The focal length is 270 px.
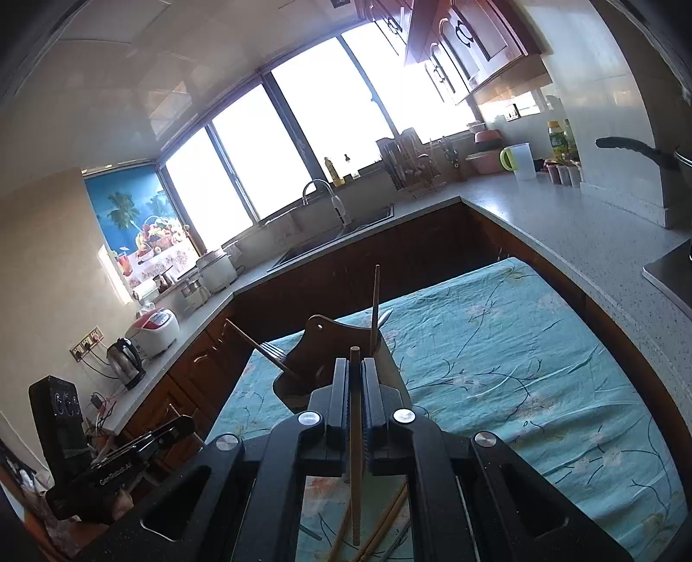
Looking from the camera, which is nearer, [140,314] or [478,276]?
[478,276]

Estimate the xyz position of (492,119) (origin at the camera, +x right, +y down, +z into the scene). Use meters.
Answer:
(0.889, -1.113, 1.217)

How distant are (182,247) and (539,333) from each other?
7.428 feet

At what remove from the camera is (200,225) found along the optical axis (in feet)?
6.116

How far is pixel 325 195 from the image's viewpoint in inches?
62.49

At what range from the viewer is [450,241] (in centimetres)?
120.1

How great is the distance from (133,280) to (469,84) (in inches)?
86.34

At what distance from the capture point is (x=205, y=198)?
1.751 meters

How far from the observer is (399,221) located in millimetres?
1177

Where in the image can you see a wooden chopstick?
[355, 453]

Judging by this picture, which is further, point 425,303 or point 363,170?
point 363,170

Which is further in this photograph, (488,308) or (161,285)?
(161,285)

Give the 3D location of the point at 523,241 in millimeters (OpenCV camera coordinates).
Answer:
(404, -127, 518)

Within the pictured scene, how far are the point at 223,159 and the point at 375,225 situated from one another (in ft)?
4.183

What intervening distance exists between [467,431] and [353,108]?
175.0 centimetres

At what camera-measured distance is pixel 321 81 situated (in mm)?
1284

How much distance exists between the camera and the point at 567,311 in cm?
32.5

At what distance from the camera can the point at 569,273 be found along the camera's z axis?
1.116 feet
